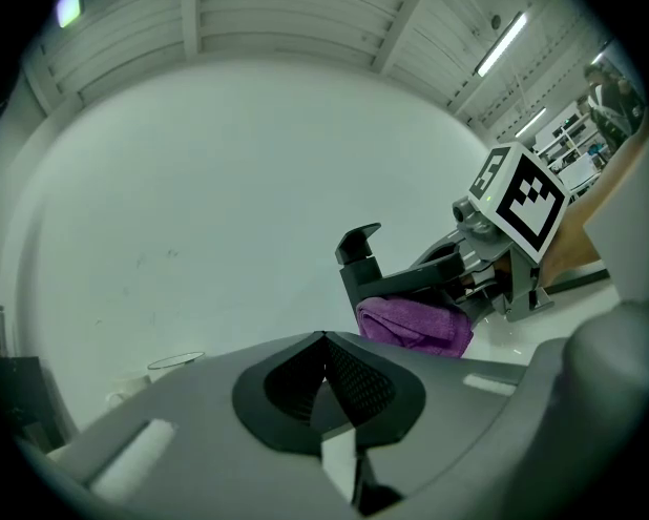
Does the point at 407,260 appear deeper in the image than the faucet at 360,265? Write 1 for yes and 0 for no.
1
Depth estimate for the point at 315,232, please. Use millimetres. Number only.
271
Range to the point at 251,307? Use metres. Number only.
0.212
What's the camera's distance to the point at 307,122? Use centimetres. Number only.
36.5
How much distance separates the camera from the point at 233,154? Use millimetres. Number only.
274
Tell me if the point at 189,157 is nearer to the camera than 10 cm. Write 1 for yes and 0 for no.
0
